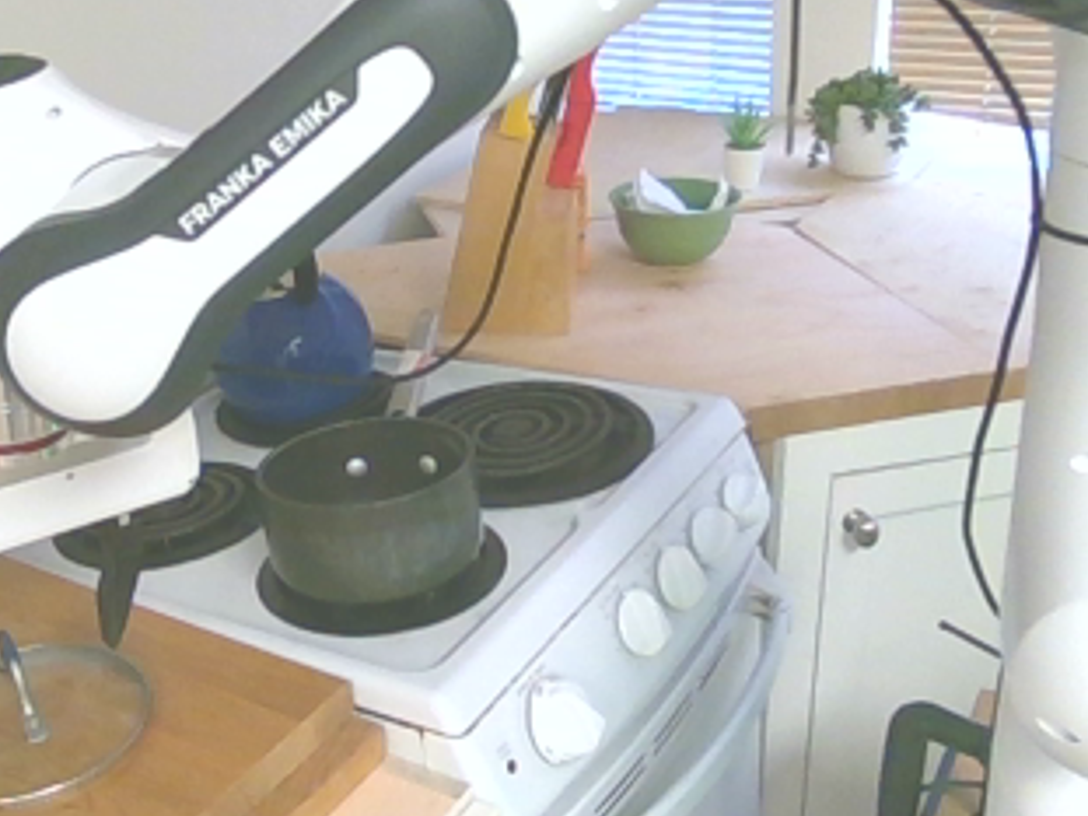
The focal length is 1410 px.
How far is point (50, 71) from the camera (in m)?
0.651
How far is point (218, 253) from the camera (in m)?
0.555
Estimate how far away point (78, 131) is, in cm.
64.5
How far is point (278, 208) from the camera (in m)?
0.548
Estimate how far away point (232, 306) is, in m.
0.565
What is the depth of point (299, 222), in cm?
54.9
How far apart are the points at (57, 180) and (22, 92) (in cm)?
4.3
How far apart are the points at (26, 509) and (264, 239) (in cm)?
26.8
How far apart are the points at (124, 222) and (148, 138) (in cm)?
11.1
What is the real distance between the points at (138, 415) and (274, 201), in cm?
10.8
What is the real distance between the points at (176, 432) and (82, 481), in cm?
5.8
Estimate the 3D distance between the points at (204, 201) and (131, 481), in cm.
27.0
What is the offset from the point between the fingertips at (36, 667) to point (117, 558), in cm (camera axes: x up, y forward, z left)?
6.4, -1.4, -4.9
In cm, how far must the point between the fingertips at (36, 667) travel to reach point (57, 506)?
11.7
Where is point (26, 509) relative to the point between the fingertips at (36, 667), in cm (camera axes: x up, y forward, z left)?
9.7, -7.0, -1.1
